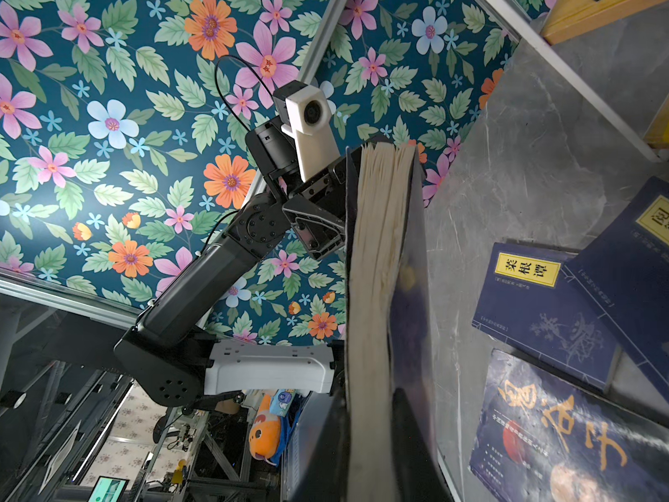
- From the viewpoint of this shot, is the point at column 443, row 390 under 100 centimeters away?
= Yes.
- Can you estimate how far the point at column 443, row 390 is from the point at column 430, row 106 in cm?
= 60.6
- distance from camera to the point at column 610, row 468 in cm?
= 22.9
- Along the optical axis, what's the offset from the point at column 522, row 249 to the point at column 440, row 385 in cm?
= 7.7
- At what distance from the camera does the point at column 435, row 84 appear in cm?
= 66.4
- Estimate the distance between the camera and the point at column 430, row 106. Report lengths in cm.
= 68.1
